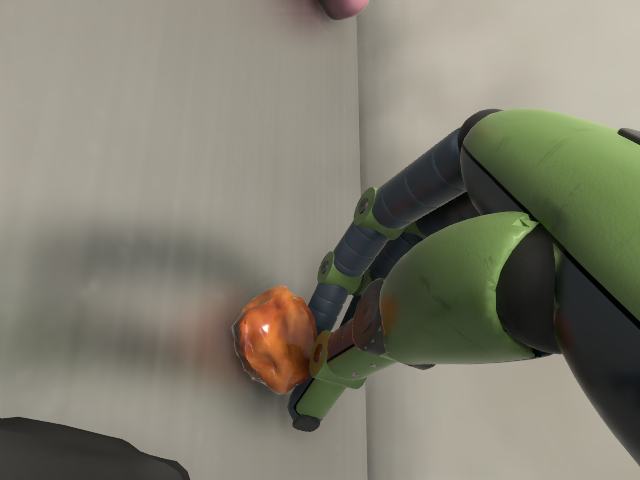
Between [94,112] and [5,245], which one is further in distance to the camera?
[94,112]

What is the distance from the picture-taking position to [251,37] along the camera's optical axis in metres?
0.203

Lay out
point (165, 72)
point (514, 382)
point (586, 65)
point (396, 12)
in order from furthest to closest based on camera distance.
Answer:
point (396, 12)
point (586, 65)
point (514, 382)
point (165, 72)

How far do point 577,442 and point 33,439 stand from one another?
0.227 m

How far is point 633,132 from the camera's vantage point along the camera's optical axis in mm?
84

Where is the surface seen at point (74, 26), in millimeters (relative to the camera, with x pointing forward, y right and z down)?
(122, -65, -56)

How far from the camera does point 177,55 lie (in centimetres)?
15.7

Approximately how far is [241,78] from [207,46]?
0.021m

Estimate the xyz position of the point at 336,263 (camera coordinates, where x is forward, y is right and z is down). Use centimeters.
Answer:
(18.3, 0.7, 0.9)

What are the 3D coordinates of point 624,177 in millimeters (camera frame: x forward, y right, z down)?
(70, 46, -9)

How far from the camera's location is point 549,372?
0.753ft

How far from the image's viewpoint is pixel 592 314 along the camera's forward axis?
62 mm

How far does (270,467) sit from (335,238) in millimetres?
122

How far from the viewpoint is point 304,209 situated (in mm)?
226

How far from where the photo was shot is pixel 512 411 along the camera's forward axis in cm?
23.2

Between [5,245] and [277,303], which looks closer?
[5,245]

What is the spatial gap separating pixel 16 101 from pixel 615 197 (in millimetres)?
121

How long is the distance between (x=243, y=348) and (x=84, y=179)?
71 mm

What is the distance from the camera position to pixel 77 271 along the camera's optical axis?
0.369 ft

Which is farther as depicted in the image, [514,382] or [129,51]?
[514,382]

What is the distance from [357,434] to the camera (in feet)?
0.799

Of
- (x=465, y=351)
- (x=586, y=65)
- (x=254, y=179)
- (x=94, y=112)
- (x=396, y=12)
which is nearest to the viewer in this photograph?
(x=465, y=351)

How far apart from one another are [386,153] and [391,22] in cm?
10.7
